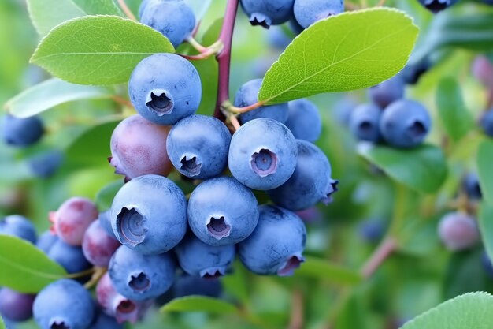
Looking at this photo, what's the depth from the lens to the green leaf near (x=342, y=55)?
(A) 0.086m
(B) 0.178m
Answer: B
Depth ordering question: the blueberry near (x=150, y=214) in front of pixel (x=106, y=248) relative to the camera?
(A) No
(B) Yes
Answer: B
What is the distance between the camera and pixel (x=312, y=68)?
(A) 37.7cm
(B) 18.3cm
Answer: B
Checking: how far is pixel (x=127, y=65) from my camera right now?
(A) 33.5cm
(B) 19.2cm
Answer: B
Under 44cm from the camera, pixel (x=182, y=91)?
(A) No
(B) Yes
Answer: B
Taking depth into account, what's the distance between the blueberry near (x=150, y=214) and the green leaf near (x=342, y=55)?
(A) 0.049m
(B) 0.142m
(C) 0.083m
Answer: A
